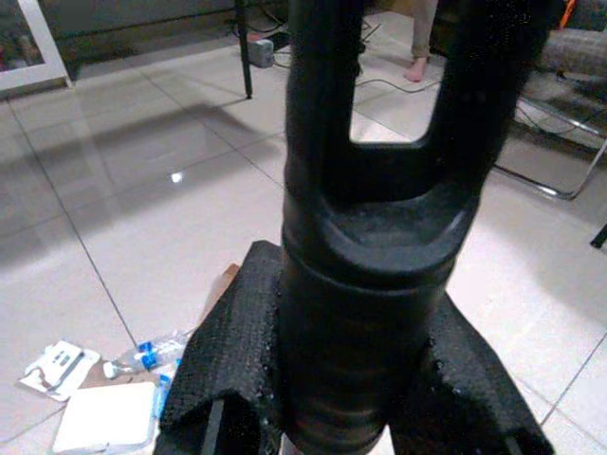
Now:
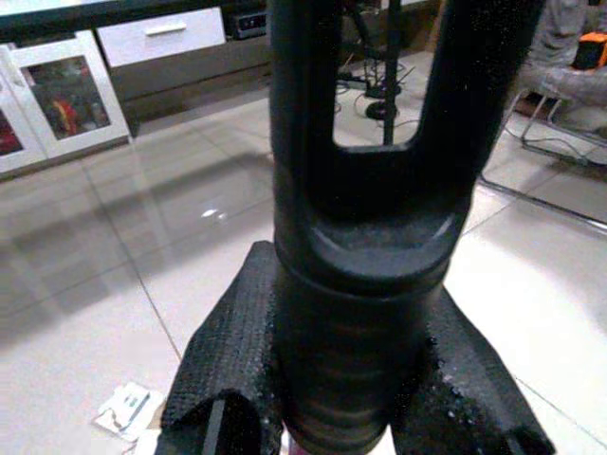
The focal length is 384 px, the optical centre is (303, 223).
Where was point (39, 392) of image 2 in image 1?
out of view
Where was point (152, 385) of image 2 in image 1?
[86, 344]
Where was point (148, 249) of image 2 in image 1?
[87, 201]
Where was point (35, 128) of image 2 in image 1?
out of view
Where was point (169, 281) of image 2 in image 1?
[110, 235]
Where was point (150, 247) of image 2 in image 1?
[89, 199]
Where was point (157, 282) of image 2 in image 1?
[98, 236]
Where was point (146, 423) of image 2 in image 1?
[79, 382]
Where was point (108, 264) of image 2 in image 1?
[41, 216]
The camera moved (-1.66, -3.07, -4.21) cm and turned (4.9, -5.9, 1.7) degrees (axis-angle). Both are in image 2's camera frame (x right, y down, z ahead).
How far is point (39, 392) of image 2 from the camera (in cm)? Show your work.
In image 1: out of view, so can't triangulate
Depth ≈ 82.7 cm
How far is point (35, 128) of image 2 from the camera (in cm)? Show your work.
In image 1: out of view, so can't triangulate
Depth ≈ 152.3 cm
